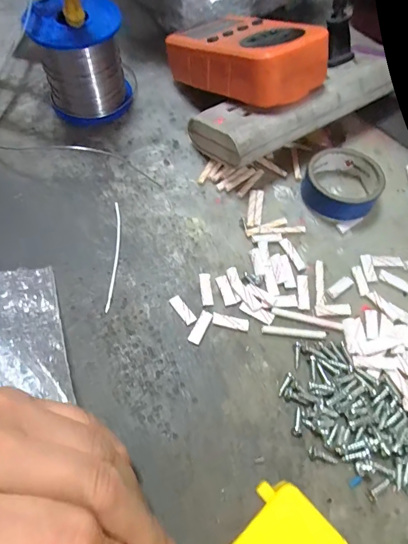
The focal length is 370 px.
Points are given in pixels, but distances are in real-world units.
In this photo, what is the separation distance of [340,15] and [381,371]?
253mm

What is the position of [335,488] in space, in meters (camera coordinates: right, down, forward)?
(0.064, 0.105, 0.181)

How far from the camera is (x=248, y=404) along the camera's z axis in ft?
0.65

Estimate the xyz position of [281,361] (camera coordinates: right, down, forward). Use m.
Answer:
(0.044, 0.051, 0.210)

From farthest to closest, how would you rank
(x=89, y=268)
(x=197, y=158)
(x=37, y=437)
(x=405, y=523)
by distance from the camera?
1. (x=197, y=158)
2. (x=89, y=268)
3. (x=405, y=523)
4. (x=37, y=437)

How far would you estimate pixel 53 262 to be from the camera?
236 mm

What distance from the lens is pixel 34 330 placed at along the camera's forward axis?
19.5 cm

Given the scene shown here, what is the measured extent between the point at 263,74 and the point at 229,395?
0.629 feet

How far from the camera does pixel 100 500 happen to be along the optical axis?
4.85 inches

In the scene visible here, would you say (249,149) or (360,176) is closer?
(249,149)

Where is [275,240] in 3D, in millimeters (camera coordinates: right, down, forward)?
(48, -21, 247)

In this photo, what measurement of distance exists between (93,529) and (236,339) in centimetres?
12.4

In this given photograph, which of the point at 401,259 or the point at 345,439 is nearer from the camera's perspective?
the point at 345,439

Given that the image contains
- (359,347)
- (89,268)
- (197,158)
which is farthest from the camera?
(197,158)

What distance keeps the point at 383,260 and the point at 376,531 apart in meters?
0.15

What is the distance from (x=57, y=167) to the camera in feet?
0.90

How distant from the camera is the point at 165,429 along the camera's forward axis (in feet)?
0.62

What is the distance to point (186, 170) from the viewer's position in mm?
275

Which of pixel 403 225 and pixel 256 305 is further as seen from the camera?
pixel 403 225

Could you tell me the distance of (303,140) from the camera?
0.972ft

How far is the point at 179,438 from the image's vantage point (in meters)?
0.19

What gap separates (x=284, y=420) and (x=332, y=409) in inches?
1.04

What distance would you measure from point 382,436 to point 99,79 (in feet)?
0.96
